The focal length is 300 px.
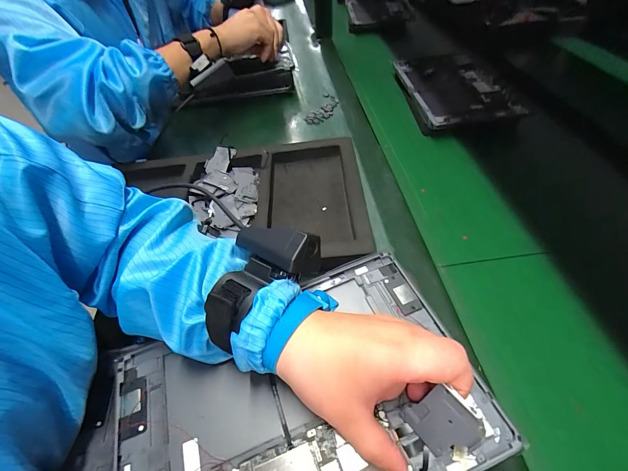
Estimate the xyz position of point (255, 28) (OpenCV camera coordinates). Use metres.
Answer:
(-0.102, -0.359, 0.530)

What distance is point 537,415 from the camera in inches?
9.88

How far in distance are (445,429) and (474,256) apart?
221 mm

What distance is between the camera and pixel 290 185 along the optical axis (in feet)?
1.43

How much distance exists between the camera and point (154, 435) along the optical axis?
0.22 m

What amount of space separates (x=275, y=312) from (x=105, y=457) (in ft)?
0.63

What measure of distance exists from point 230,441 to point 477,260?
303 millimetres

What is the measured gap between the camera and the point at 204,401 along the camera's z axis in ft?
0.76

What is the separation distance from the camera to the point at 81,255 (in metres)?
0.23

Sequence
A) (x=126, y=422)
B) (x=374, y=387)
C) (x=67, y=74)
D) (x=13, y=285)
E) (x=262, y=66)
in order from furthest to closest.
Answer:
(x=262, y=66) > (x=67, y=74) > (x=126, y=422) > (x=13, y=285) > (x=374, y=387)

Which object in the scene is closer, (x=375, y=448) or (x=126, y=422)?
(x=375, y=448)

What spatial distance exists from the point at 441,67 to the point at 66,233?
2.190 ft

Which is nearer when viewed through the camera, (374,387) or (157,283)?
(374,387)

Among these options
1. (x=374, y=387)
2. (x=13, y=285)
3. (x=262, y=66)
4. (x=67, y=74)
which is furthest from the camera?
(x=262, y=66)

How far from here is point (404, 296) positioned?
0.26 m

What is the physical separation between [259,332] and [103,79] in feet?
1.29

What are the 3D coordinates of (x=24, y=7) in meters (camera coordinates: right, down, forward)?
(-0.367, -0.288, 0.382)

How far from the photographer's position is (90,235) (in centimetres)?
23.2

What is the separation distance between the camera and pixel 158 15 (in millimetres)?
623

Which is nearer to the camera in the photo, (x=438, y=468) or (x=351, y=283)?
(x=438, y=468)

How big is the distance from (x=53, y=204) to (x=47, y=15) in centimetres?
35.5

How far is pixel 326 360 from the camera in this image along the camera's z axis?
177 mm

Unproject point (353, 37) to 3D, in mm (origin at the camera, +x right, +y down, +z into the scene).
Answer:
(106, -532, 822)
